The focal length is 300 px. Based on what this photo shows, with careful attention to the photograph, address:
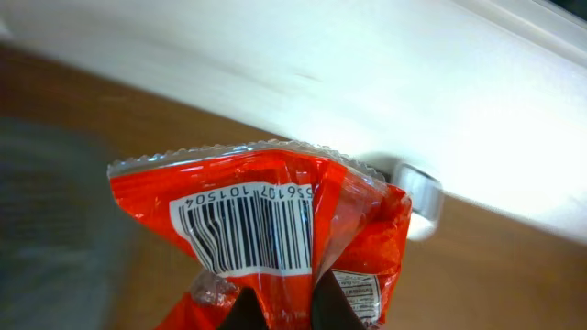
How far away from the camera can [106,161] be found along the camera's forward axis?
0.480m

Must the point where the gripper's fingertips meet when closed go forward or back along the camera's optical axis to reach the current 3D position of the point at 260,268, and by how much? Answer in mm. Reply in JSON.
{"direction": "back", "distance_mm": 22}

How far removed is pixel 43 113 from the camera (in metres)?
0.480

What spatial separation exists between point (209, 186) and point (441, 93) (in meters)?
0.485

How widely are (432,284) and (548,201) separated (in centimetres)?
36.2

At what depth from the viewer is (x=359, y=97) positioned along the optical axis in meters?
0.510

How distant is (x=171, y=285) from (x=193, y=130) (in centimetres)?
27.4

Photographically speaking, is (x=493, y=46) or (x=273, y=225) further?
(x=493, y=46)

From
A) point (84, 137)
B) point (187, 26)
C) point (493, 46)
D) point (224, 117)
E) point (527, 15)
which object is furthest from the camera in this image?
point (224, 117)

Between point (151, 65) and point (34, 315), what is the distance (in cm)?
39.9

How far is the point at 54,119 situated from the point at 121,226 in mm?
217

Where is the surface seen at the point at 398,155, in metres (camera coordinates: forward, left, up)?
(0.629, -0.219, 0.022)

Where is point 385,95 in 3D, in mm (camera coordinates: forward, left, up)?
(498, -152, 117)

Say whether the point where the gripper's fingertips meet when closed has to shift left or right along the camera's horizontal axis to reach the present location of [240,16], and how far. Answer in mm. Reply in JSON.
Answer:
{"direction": "left", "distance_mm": 76}

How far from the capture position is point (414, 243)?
2.034ft

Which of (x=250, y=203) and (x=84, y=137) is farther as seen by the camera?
(x=84, y=137)

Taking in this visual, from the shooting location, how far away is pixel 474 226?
0.704 m

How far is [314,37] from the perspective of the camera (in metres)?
0.429

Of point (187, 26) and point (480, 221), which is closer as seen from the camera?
point (187, 26)

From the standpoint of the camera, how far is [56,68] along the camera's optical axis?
0.523 meters

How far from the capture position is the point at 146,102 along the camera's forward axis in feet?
1.818

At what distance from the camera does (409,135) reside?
1.869ft

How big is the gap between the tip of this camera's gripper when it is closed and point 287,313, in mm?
27

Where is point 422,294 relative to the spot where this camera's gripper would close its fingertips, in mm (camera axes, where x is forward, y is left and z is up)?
(476, -247, -216)

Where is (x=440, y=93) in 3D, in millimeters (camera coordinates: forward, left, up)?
(471, -232, 116)

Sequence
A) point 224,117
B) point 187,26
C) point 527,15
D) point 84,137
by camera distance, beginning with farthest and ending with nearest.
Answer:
point 224,117 → point 84,137 → point 187,26 → point 527,15
